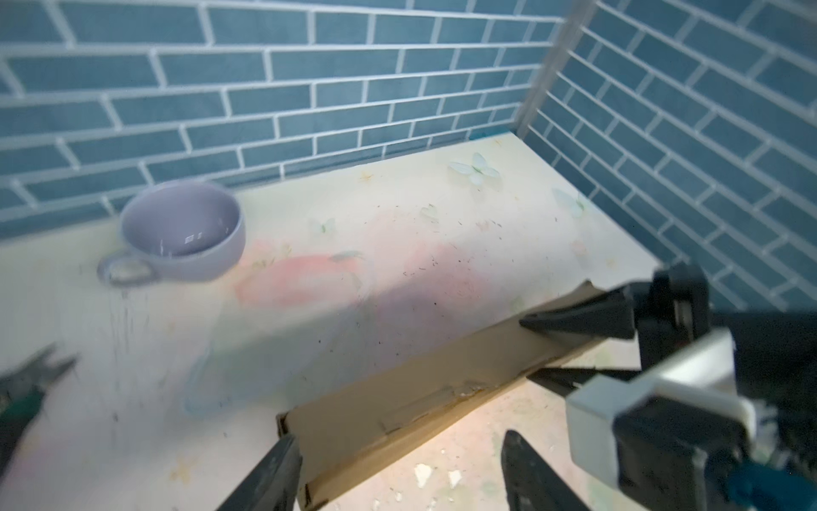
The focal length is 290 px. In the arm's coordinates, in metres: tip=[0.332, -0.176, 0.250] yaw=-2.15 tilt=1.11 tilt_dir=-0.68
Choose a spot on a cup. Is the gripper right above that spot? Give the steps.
Cup: at (183, 235)
Going straight down, the gripper lands at: (347, 486)
Offset right in the image ≈ -0.232 m
Offset up in the image ≈ 0.247 m
Image right, in the arm's axes = (cos(yaw), sin(yaw)) = (cos(-2.15), sin(-2.15)) = (-0.547, -0.837)
Image up, in the arm's axes = (-sin(yaw), cos(yaw)) = (0.837, -0.547)
Move = offset right × image right + offset up × image up = -0.232 × (-0.547, -0.837) + 0.247 × (0.837, -0.547) = (0.334, 0.059) m
Goal = tip + move = (0.332, -0.176) + (0.334, 0.059) = (0.666, -0.117) m
Distance to move = √(0.334² + 0.059²) = 0.339 m
Lined up (within 0.02 m)? 0.339 ≥ 0.02, so no
